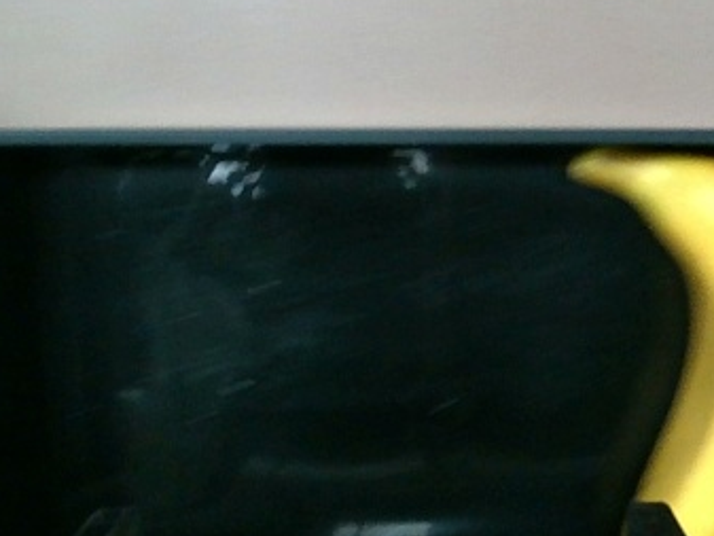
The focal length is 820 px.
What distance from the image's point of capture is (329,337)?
33.3 centimetres

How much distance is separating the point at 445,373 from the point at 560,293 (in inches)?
2.27

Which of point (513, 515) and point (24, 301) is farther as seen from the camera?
point (513, 515)

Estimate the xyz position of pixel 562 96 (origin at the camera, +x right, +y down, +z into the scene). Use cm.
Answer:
(8.1, -6.8, 31.4)

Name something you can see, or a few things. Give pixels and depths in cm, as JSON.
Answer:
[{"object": "box", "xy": [11, 331], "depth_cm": 30.2}]

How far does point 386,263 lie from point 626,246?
99 mm

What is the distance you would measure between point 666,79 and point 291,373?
0.19m

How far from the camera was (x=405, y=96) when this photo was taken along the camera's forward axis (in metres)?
0.31

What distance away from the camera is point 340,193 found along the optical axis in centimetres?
31.8

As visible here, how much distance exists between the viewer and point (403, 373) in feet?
1.11

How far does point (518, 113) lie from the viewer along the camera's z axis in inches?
12.39

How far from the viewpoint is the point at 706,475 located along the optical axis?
317 mm

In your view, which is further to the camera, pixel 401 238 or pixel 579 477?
pixel 579 477

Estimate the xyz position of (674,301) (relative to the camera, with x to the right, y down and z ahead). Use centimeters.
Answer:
(13.5, 1.5, 33.8)

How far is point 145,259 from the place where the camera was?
0.32 m

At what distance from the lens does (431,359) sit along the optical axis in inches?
13.30

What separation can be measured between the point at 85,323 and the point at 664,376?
9.34 inches

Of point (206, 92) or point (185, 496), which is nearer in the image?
point (206, 92)
